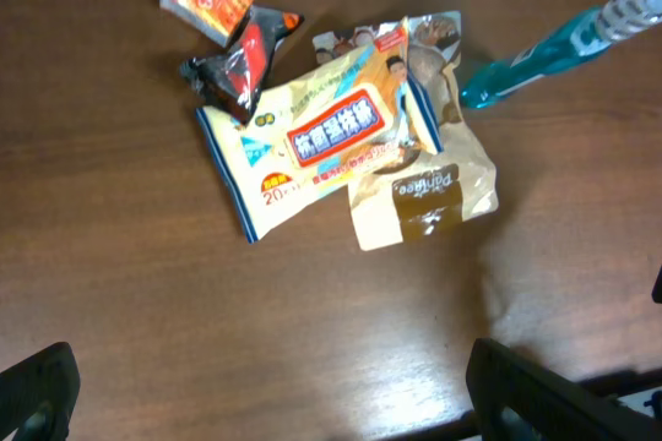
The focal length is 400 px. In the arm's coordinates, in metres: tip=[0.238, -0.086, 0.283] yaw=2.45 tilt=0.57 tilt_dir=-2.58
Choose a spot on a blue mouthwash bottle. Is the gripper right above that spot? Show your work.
Blue mouthwash bottle: at (602, 26)
Going straight down, the gripper lands at: (212, 281)
Error right in the picture: about 0.292 m
Error up in the picture: about 0.209 m
Picture right, in the arm's axes = (cos(yaw), sin(yaw)) = (cos(2.45), sin(2.45)) = (-0.770, 0.638)
Picture up, in the arm's axes = (-sin(yaw), cos(yaw)) = (-0.638, -0.770)
Move = error right * picture right + error up * picture up = 0.292 * (-0.770, 0.638) + 0.209 * (-0.638, -0.770) = (-0.358, 0.025) m
Target = tip + move = (0.238, -0.086) + (-0.358, 0.025) = (-0.120, -0.061) m
Length of the move = sqrt((-0.358)^2 + 0.025^2) = 0.359 m
Lined up (within 0.02 m)? 0.359 >= 0.02, so no
